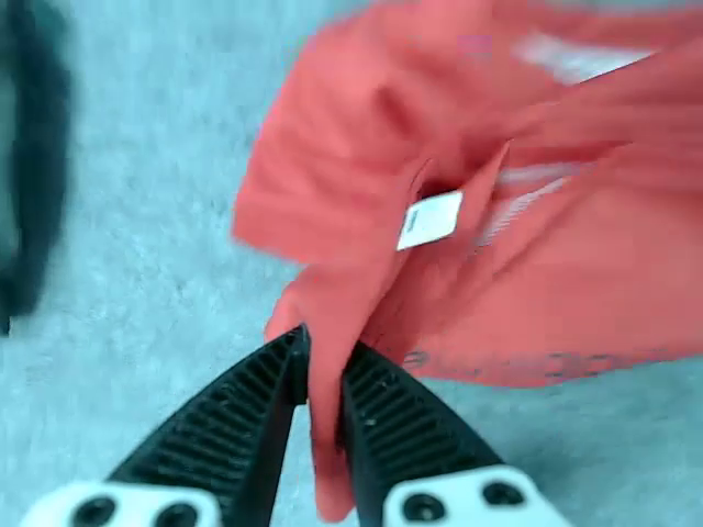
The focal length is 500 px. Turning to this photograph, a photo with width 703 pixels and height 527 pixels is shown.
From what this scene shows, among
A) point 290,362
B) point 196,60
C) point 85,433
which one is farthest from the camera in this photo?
point 85,433

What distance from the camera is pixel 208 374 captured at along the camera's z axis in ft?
0.93

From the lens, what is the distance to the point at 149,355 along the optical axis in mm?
283

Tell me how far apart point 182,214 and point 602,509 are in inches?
10.98

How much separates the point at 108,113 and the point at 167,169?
38 millimetres

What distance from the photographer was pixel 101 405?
0.29m

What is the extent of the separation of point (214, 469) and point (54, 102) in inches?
9.11

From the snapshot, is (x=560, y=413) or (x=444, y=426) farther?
(x=560, y=413)

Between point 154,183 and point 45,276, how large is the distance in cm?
8.3

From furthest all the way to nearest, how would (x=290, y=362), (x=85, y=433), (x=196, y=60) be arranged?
(x=85, y=433)
(x=196, y=60)
(x=290, y=362)

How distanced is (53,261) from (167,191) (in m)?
0.08

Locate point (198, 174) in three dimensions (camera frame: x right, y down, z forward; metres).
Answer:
(-0.070, -0.043, 0.252)

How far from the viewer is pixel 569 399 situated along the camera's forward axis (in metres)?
0.26

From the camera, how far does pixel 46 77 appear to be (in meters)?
0.24

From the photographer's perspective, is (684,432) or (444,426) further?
(684,432)

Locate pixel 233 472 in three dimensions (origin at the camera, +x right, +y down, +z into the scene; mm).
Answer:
(-17, 35, 82)

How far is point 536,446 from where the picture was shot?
27.2cm

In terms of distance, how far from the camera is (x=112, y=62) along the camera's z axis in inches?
9.45

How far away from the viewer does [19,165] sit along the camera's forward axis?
0.25 meters

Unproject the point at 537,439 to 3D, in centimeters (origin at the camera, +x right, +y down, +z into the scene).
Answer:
(10.8, 9.7, 27.1)

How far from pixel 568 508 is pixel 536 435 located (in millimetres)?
49

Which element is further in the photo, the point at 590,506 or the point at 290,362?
the point at 590,506

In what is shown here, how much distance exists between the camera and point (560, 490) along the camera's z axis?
0.28m
